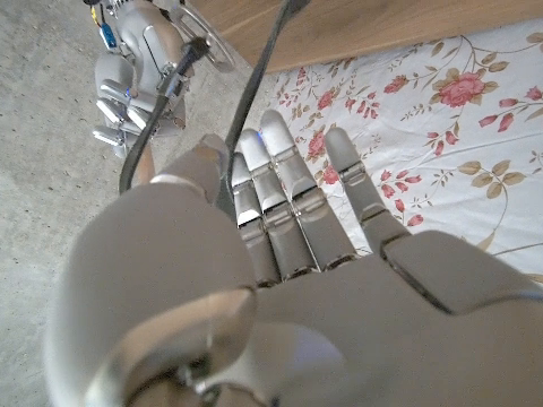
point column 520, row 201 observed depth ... 31.2 cm
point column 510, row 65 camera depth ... 37.5 cm
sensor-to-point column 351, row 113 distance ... 57.5 cm
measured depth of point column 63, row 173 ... 64.3 cm
